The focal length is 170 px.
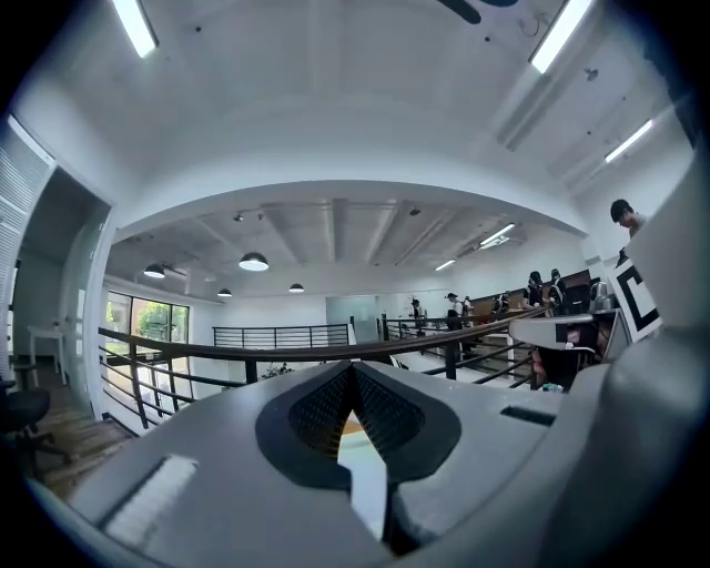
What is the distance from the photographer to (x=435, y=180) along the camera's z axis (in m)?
1.267

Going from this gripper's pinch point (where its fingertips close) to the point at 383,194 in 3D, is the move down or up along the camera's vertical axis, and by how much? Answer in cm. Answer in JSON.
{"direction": "up", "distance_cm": 80.6}

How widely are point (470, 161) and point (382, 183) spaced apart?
1.288 m

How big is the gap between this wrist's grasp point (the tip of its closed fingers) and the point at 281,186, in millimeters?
1449

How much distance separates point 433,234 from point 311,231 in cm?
393.8

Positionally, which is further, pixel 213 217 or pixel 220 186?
pixel 213 217

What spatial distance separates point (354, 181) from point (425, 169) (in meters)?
0.709

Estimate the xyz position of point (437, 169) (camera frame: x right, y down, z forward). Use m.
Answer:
(0.810, -1.067, 1.318)

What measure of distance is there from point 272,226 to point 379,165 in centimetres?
395.1

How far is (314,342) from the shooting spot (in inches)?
294.14

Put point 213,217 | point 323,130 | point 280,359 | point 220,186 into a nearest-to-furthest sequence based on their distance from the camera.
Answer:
point 280,359 → point 220,186 → point 323,130 → point 213,217

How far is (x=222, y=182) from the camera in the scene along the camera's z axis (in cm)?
112.5

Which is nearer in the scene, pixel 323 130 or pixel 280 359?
pixel 280 359

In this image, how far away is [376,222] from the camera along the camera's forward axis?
488.0 cm

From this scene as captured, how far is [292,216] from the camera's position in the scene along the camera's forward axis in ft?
13.778

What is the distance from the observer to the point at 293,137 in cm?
132.4

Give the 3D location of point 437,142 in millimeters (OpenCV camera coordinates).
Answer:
(975, -1591, 1466)

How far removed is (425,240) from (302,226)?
13.539 feet

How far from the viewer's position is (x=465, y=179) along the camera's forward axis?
1325mm

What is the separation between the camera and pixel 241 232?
4.267 meters

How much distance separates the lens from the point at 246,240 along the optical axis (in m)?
4.734

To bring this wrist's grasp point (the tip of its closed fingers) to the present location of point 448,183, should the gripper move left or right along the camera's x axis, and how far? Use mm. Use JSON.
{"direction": "right", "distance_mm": 868}

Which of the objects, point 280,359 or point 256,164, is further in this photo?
point 256,164

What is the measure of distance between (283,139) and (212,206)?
3.164 ft

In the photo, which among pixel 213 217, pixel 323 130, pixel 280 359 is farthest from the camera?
pixel 213 217

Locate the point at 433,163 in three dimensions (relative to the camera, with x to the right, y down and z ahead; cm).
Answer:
(78.3, -114.3, 133.6)

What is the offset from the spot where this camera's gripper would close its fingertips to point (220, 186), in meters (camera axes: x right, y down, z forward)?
(-1.165, -0.872, 1.000)
